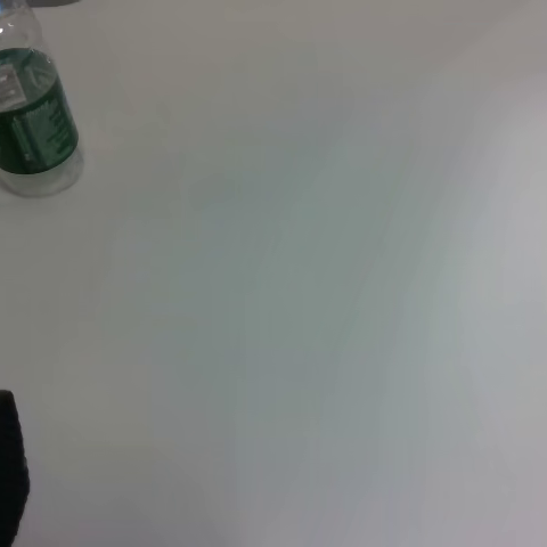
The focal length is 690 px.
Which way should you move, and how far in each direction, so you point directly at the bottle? To point right at the bottle, I need to shift 0.147 m to the left and 0.007 m up.
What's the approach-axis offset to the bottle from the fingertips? Along where the gripper points, the separation between its tips and the bottle is 0.292 m.
